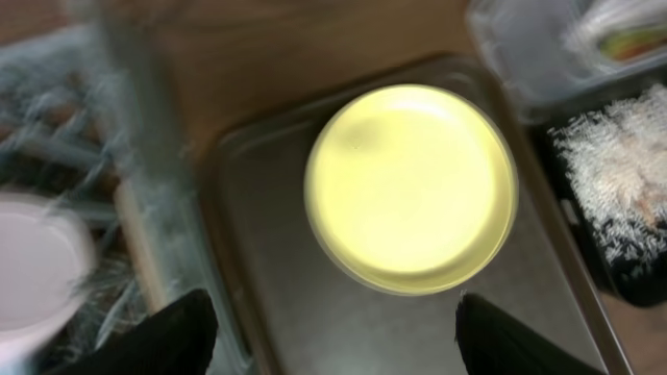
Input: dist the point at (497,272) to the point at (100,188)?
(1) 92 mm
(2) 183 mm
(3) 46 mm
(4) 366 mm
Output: (4)
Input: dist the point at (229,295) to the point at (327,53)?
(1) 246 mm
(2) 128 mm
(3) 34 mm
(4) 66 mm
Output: (1)
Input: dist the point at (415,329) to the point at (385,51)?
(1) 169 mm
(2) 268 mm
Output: (2)
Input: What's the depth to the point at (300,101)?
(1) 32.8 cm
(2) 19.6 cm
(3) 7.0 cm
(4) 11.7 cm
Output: (1)
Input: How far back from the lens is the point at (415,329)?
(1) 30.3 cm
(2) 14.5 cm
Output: (1)
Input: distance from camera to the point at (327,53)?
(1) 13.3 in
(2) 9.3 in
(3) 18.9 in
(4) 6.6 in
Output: (1)
